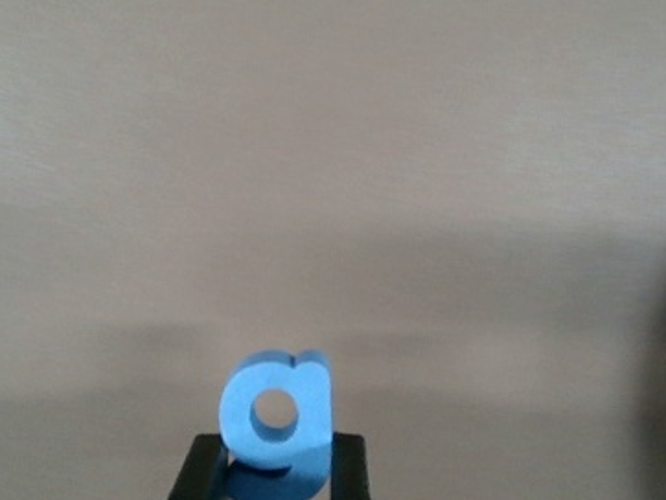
Prompt: Kindly provide the distance between the spot at pixel x=251, y=186 and the spot at pixel x=35, y=90. (Unit: cm)
Response: 6.9

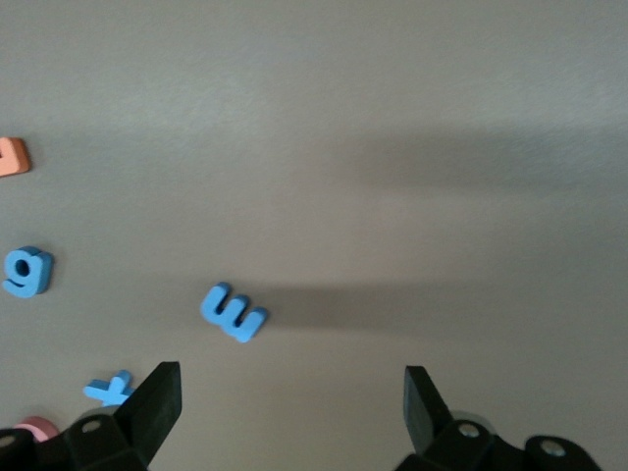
Prompt: Kindly provide the distance between the blue letter at x=233, y=312 and the spot at pixel x=110, y=378. (Unit: cm)
Response: 11.1

